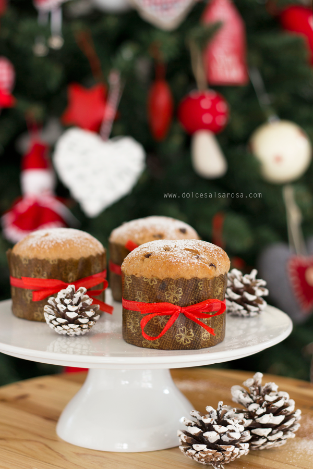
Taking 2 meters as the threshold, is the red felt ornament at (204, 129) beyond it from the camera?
no

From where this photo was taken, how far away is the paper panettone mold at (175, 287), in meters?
0.513 meters

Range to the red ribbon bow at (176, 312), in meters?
0.510 meters

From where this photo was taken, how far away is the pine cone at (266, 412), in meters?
0.556 meters

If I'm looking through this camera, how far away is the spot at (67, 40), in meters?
0.818 meters

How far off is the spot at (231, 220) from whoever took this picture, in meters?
0.825 meters

